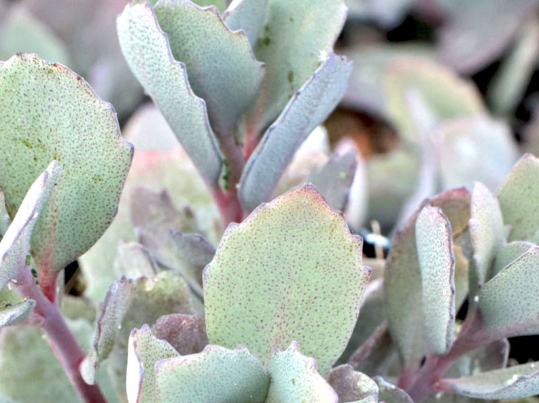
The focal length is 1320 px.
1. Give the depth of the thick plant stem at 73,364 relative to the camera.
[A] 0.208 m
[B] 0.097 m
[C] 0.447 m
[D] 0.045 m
[A]
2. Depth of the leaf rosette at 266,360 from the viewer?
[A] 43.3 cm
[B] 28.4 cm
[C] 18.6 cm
[C]
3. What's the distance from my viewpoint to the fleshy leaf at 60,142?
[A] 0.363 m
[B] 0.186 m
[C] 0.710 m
[B]
